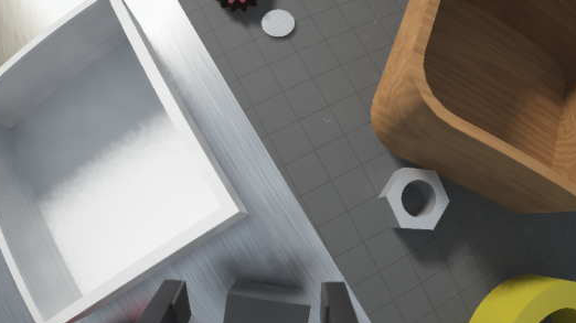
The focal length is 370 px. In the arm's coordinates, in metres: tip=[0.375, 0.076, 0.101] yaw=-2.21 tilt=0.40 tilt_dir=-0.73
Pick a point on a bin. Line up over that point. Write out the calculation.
Bin: at (91, 164)
Going straight down, the gripper lands at: (262, 271)
Offset right in the picture: about -0.124 m
Offset up in the picture: about 0.073 m
Picture right, in the arm's axes = (cos(yaw), sin(yaw)) = (cos(-2.21), sin(-2.21)) = (-0.597, -0.803)
Picture up, in the arm's axes = (-sin(yaw), cos(yaw)) = (0.803, -0.597)
Move = offset right * picture right + offset up * picture up = -0.124 * (-0.597, -0.803) + 0.073 * (0.803, -0.597) = (0.133, 0.056) m
Target = tip + move = (0.375, 0.076) + (0.133, 0.056) = (0.508, 0.132) m
Length of the move = sqrt(0.133^2 + 0.056^2) = 0.144 m
Lined up before moving (within 0.02 m)? 0.144 >= 0.02, so no
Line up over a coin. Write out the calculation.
Coin: at (278, 23)
Going straight down, the gripper lands at: (262, 271)
Offset right in the picture: about 0.010 m
Offset up in the picture: about 0.176 m
Picture right, in the arm's axes = (cos(yaw), sin(yaw)) = (cos(-2.21), sin(-2.21)) = (-0.597, -0.803)
Picture up, in the arm's axes = (-sin(yaw), cos(yaw)) = (0.803, -0.597)
Move = offset right * picture right + offset up * picture up = 0.010 * (-0.597, -0.803) + 0.176 * (0.803, -0.597) = (0.135, -0.113) m
Target = tip + move = (0.375, 0.076) + (0.135, -0.113) = (0.510, -0.037) m
Length of the move = sqrt(0.135^2 + (-0.113)^2) = 0.176 m
Lined up before moving (within 0.02 m)? 0.176 >= 0.02, so no
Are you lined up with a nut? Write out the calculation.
Nut: at (429, 193)
Going straight down, the gripper lands at: (262, 271)
Offset right in the picture: about 0.112 m
Offset up in the picture: about 0.051 m
Picture right, in the arm's axes = (cos(yaw), sin(yaw)) = (cos(-2.21), sin(-2.21)) = (-0.597, -0.803)
Picture up, in the arm's axes = (-sin(yaw), cos(yaw)) = (0.803, -0.597)
Move = offset right * picture right + offset up * picture up = 0.112 * (-0.597, -0.803) + 0.051 * (0.803, -0.597) = (-0.026, -0.120) m
Target = tip + move = (0.375, 0.076) + (-0.026, -0.120) = (0.349, -0.044) m
Length of the move = sqrt((-0.026)^2 + (-0.120)^2) = 0.123 m
Lined up (within 0.02 m)? 0.123 >= 0.02, so no
